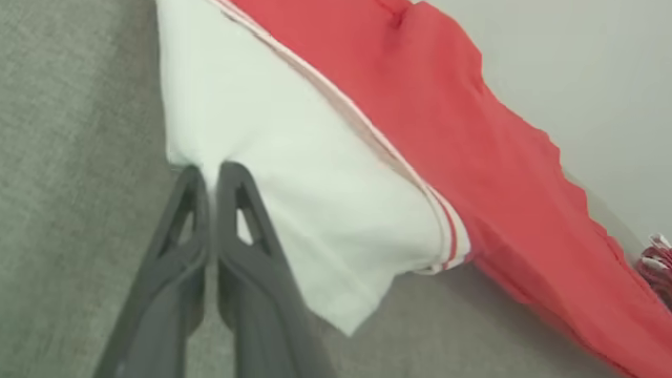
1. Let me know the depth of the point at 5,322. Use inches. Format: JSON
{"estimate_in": 4.3}
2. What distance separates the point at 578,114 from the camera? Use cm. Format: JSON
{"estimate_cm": 77.8}
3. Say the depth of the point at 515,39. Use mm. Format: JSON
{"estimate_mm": 681}
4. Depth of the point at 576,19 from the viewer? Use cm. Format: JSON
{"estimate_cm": 67.0}
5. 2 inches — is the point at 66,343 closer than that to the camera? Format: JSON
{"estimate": false}
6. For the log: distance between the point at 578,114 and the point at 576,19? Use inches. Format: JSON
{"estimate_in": 6.0}
